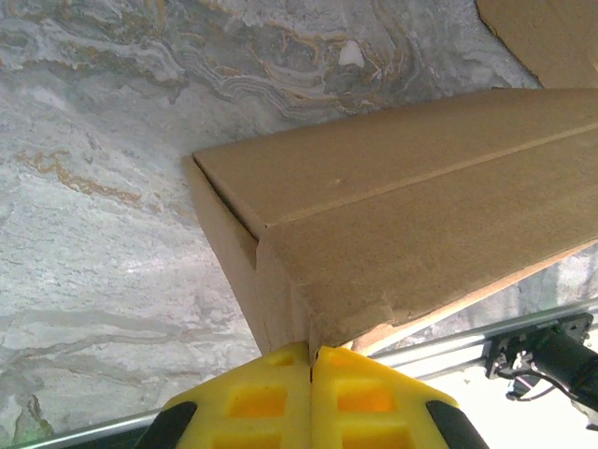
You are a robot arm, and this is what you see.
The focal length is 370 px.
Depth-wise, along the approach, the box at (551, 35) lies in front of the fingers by 306 mm.
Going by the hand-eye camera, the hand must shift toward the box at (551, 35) up.
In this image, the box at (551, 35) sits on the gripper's right.
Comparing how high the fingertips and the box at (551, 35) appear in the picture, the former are lower.
